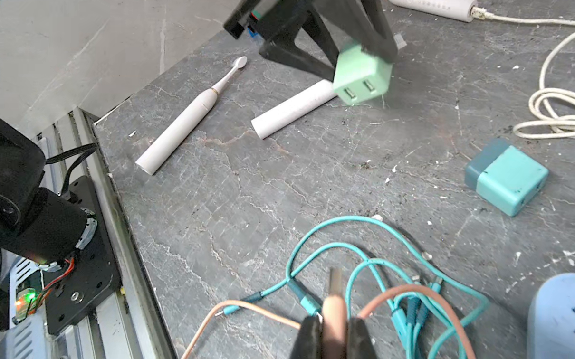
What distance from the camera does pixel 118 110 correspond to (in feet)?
1.880

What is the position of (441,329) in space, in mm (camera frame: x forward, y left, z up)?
(214, -106, -95)

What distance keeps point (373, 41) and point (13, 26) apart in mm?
597

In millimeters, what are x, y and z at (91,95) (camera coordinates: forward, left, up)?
(641, 353, 148)

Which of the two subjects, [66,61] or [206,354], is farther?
[66,61]

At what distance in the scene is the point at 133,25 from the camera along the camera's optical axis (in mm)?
612

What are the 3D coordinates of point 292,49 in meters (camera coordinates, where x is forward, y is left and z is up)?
(0.236, -0.004, 0.092)

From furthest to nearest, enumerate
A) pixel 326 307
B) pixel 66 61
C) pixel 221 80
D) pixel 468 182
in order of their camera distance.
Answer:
pixel 66 61
pixel 221 80
pixel 468 182
pixel 326 307

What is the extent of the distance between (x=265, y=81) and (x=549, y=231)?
36.9 cm

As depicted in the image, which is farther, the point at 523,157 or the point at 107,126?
the point at 107,126

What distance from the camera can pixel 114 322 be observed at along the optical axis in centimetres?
33.6

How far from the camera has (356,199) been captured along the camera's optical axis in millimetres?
296

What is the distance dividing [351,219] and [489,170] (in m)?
0.121

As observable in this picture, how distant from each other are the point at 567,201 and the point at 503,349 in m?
0.117

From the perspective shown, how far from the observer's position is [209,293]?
1.015 ft

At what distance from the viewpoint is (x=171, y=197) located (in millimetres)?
401

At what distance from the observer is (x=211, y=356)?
27.8 centimetres

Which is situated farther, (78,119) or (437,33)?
(78,119)

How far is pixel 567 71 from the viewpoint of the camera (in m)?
0.270

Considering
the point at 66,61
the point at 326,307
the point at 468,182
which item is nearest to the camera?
the point at 326,307

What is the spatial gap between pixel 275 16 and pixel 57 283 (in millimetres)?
347

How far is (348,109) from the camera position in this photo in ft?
1.185

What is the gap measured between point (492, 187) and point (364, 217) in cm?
10.6
